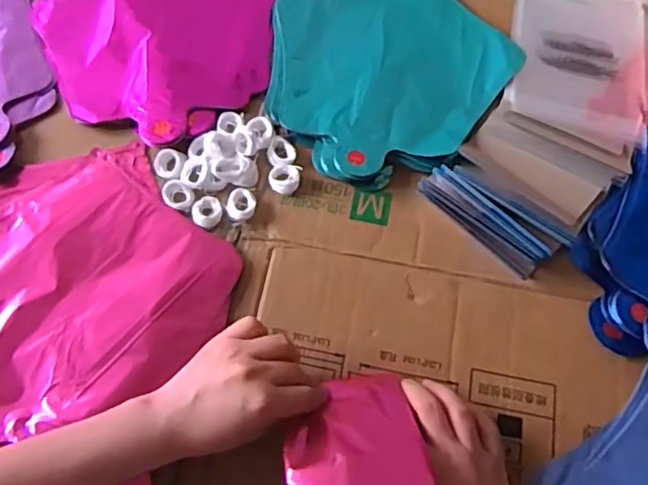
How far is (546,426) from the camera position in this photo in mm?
468

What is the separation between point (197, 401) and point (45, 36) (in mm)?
418

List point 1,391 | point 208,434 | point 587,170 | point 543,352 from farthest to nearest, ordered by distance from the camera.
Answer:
point 587,170 > point 543,352 > point 1,391 > point 208,434

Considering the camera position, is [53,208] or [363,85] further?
[363,85]

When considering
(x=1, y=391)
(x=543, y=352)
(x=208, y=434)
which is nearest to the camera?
(x=208, y=434)

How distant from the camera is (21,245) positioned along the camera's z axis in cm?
49.1

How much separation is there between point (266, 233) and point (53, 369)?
0.658 ft

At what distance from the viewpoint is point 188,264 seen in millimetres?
491

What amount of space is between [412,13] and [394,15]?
0.019 meters

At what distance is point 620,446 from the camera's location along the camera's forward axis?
1.517 ft

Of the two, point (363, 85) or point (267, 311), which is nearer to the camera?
point (267, 311)

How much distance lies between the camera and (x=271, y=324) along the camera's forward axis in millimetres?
485

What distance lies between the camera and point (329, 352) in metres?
0.480

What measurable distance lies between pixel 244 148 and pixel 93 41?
19.6 cm

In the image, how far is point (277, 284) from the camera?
50.0 cm

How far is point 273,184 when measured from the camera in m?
0.533

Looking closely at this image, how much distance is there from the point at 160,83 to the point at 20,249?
0.657ft

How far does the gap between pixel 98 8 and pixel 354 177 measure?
12.65 inches

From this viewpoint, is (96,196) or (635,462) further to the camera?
(96,196)

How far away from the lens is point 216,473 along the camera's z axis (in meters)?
0.440

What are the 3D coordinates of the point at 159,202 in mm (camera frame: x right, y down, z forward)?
(-143, -35, 516)

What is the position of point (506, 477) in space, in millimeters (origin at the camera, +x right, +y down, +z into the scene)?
(130, 168, 438)

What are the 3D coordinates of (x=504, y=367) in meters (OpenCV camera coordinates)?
(0.142, 0.099, 0.483)
